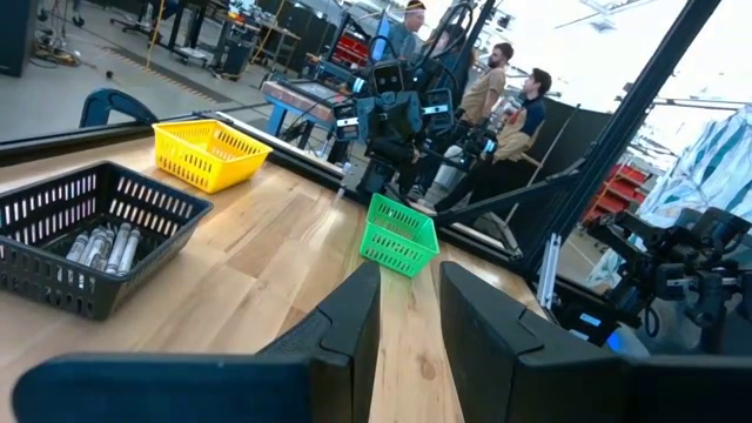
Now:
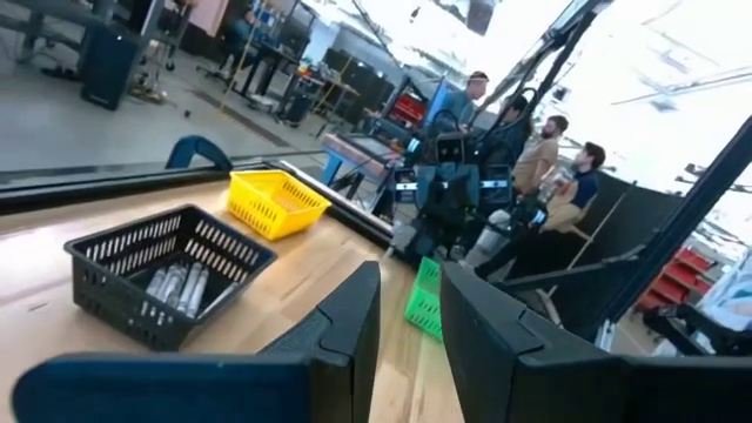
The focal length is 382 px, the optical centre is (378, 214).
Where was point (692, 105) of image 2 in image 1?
[627, 22]
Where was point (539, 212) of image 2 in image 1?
[489, 141]
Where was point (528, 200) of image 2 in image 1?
[478, 131]
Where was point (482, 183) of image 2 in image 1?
[423, 110]
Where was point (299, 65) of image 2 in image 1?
[228, 9]
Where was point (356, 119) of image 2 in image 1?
[300, 66]
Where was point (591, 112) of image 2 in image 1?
[536, 36]
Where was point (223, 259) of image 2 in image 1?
[155, 216]
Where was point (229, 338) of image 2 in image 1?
[169, 294]
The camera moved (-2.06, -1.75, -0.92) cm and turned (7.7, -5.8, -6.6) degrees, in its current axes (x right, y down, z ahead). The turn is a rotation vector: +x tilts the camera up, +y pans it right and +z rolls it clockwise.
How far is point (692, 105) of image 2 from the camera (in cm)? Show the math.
In image 1: (627, 22)
Lens distortion: small
With the camera's turn undone = (627, 22) rotated by (-7.7, 5.8, 6.6) degrees = (689, 103)
Disparity in x = 689 - 692 = -3 px, too small to triangulate
Depth ~ 372.0 cm
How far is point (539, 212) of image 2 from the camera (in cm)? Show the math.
In image 1: (489, 141)
Lens distortion: small
With the camera's turn undone = (489, 141) rotated by (-7.7, 5.8, 6.6) degrees = (535, 207)
Disparity in y = 207 - 212 = -5 px, too small to triangulate
Depth ~ 163.2 cm
